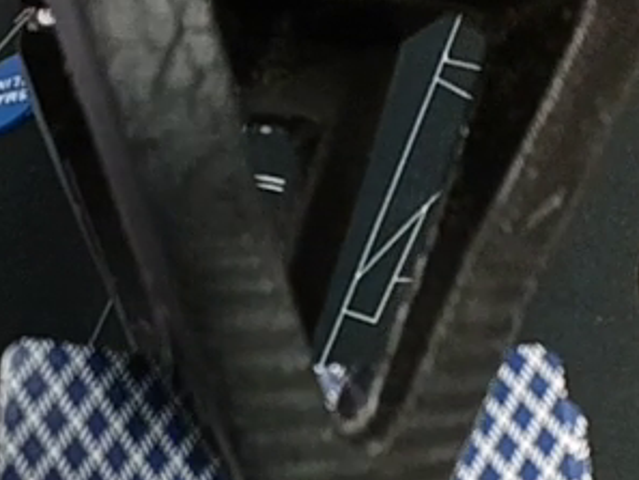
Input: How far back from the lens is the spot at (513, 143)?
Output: 6.7 centimeters
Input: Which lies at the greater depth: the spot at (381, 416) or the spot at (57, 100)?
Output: the spot at (57, 100)
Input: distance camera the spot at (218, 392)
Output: 6.0 centimeters
